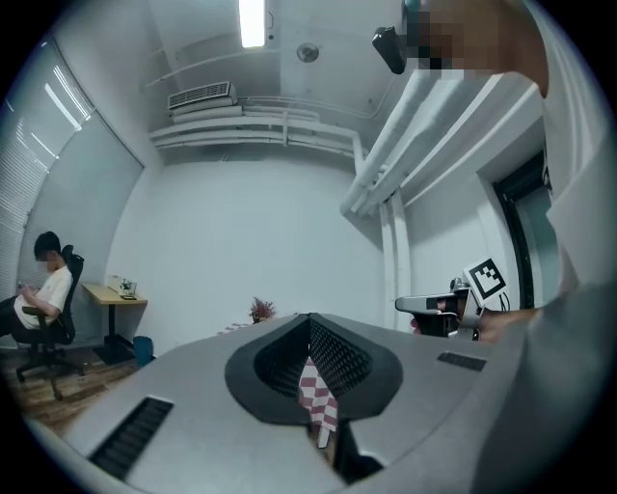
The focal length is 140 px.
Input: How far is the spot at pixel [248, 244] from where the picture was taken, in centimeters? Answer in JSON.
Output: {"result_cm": 136.9}
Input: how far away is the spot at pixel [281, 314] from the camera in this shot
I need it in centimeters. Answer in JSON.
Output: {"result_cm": 122.5}
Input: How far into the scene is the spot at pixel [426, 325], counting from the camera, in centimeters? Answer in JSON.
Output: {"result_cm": 18.1}
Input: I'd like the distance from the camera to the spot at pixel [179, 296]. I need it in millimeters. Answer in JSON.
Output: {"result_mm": 1135}
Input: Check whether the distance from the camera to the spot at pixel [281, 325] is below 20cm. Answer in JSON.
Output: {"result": true}
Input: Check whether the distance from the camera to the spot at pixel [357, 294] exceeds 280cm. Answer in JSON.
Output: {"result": false}
